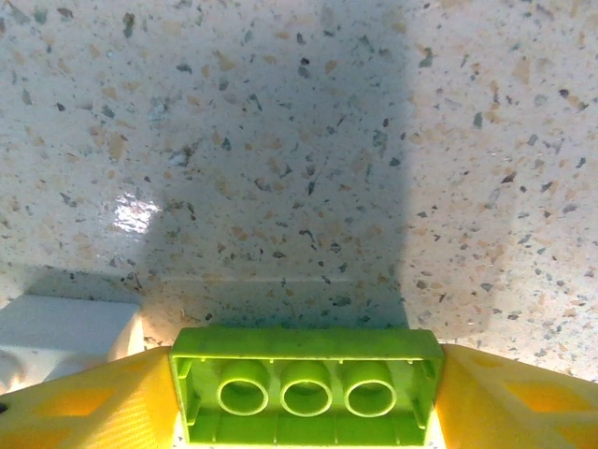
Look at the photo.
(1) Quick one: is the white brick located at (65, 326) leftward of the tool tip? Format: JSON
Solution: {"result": true}
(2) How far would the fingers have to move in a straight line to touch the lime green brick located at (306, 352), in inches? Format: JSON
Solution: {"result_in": 0.3}
